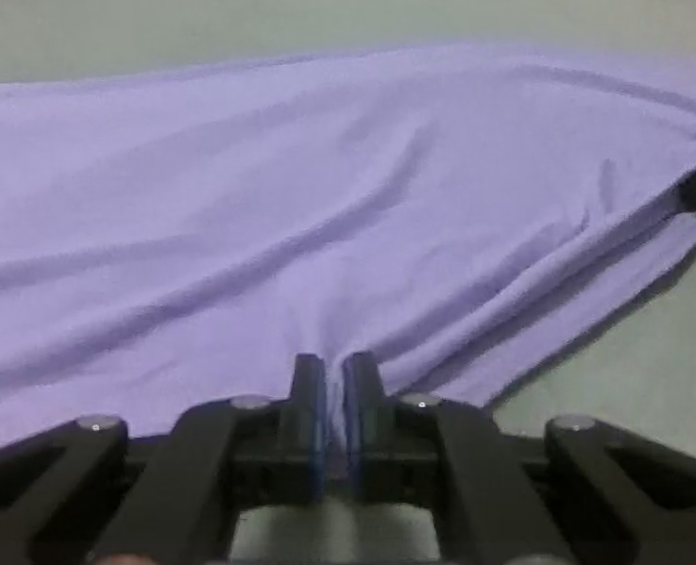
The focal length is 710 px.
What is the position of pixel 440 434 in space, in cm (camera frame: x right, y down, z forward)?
(1.3, 2.2, 10.1)

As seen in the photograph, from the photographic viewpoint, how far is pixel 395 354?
187mm

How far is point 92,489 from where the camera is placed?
0.08m

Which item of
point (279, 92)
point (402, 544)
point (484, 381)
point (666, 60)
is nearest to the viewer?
point (402, 544)

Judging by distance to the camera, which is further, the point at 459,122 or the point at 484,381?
the point at 459,122

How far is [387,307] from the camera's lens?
8.05 inches

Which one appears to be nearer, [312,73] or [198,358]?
[198,358]

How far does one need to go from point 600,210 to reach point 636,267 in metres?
0.03

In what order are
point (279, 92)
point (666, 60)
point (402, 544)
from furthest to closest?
point (666, 60), point (279, 92), point (402, 544)

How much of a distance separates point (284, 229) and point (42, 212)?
0.08 m

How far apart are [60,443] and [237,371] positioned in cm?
8.6

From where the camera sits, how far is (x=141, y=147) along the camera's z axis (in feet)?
0.76

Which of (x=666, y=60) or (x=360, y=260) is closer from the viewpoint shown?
(x=360, y=260)

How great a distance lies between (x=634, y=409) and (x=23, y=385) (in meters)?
0.17

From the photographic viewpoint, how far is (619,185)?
274 millimetres

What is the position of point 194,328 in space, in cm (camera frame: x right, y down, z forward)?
(-4.1, 1.3, 18.6)

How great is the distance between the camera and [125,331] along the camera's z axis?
0.18 meters

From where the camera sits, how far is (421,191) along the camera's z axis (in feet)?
0.82

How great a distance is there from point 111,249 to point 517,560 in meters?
0.16

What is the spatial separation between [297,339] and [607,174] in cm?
16.4

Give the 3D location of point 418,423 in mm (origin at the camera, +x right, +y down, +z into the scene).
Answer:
(11, 22, 109)

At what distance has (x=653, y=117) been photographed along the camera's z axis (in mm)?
320

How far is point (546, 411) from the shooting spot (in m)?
0.20
